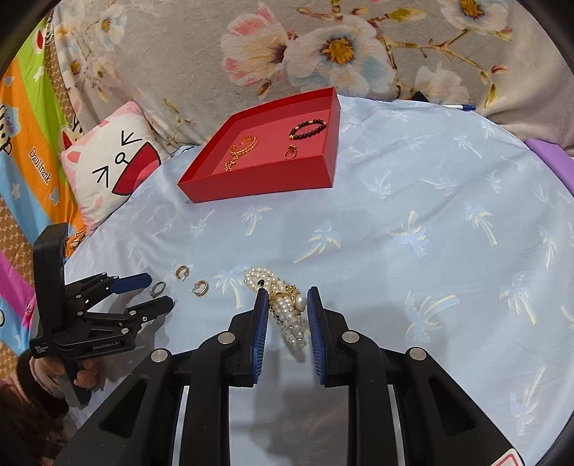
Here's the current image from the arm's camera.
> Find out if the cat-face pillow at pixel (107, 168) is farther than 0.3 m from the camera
yes
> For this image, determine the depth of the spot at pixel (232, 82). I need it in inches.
From the lens, the spot at pixel (232, 82) is about 16.7 in away.
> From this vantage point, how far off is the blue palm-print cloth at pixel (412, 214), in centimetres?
The blue palm-print cloth at pixel (412, 214) has a depth from the camera of 19.8 cm.
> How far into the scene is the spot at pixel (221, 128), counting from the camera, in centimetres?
The camera is separated from the spot at pixel (221, 128) by 41.4 cm.
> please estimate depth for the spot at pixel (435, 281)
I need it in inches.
Seen from the camera, the spot at pixel (435, 281) lies at a depth of 5.8 in.
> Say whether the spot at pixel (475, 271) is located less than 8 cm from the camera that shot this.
no
